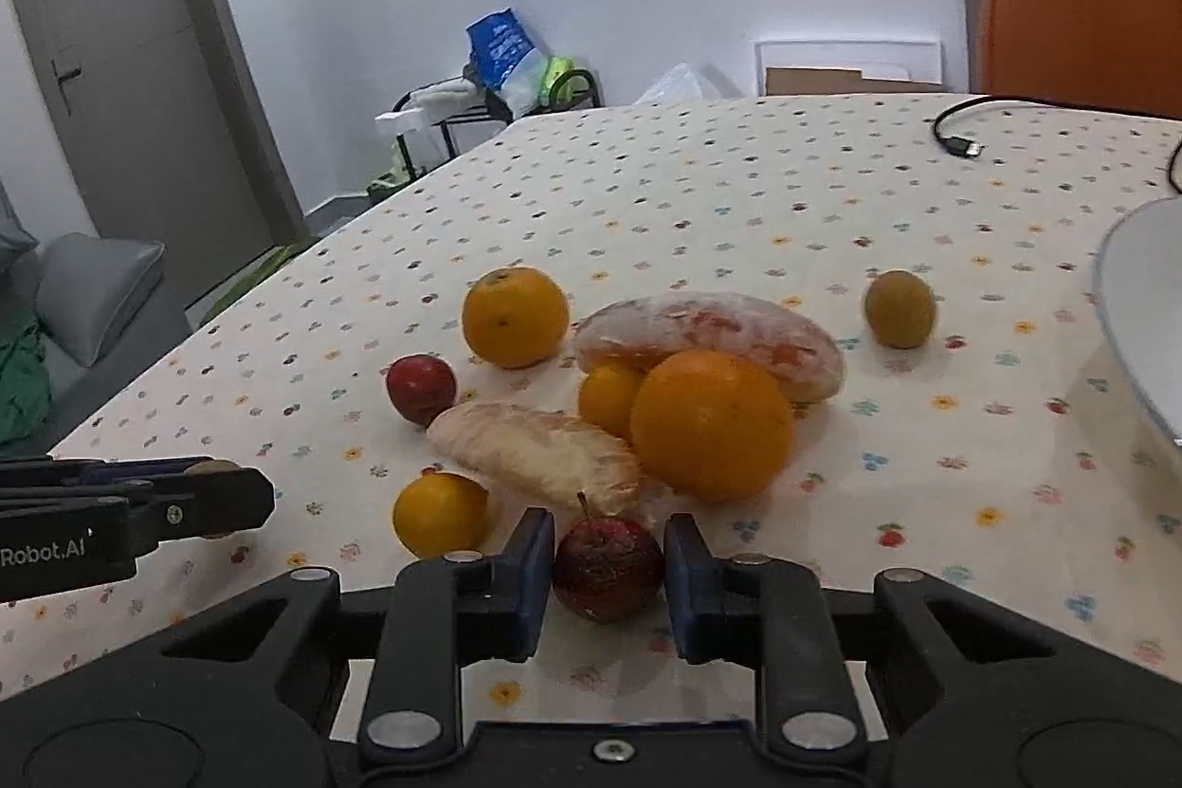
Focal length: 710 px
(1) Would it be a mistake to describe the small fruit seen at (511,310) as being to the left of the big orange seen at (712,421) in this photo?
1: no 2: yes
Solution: 1
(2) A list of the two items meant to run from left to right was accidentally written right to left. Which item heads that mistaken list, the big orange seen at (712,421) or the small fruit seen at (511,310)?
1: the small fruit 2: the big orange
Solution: 2
